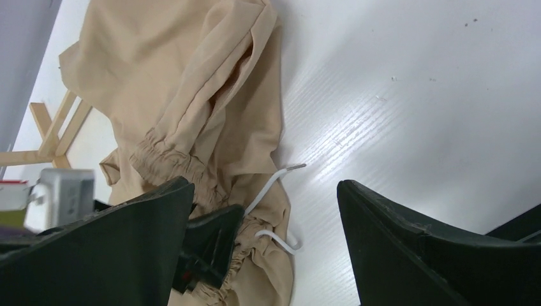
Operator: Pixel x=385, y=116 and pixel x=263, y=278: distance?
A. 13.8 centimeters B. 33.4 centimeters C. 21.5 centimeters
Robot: C
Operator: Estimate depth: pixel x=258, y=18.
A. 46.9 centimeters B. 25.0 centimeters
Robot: B
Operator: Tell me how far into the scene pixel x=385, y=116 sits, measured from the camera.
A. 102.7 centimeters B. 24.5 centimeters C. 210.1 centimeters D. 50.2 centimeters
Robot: B
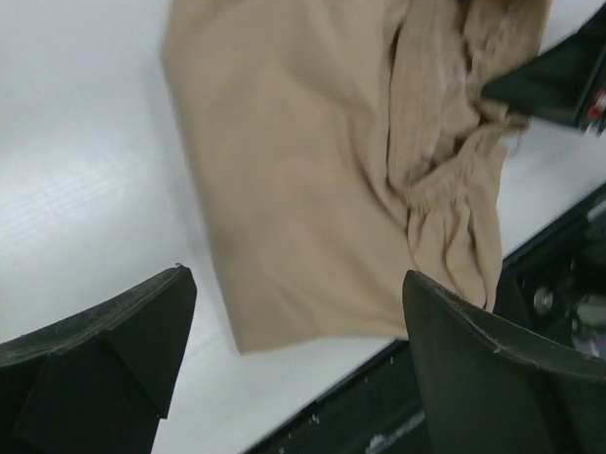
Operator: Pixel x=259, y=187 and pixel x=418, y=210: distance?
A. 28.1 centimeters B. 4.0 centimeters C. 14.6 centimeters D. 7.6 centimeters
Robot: C
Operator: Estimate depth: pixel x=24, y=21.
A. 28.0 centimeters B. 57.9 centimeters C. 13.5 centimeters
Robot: A
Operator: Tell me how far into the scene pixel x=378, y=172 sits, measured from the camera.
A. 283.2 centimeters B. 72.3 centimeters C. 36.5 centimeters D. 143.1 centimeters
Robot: C
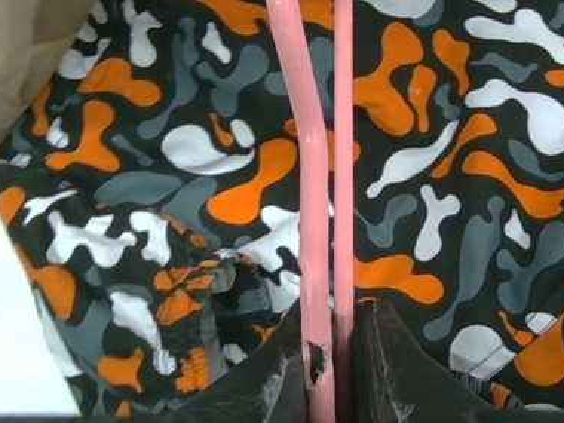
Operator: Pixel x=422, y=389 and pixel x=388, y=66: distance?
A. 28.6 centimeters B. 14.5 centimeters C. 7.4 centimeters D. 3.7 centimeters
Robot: A
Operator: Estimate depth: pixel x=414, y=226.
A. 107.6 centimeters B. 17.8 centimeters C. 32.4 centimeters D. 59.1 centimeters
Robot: C
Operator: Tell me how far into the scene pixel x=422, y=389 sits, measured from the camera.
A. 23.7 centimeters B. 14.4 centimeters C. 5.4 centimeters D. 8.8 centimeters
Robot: D
